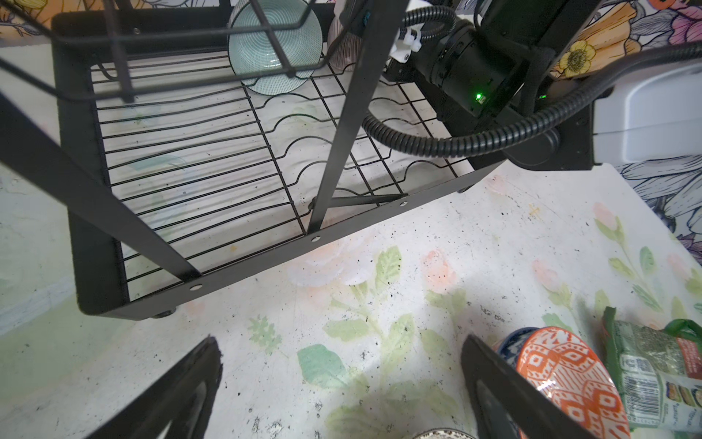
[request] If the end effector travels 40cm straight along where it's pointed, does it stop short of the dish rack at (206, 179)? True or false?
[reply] False
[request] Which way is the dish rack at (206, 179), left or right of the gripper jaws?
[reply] left
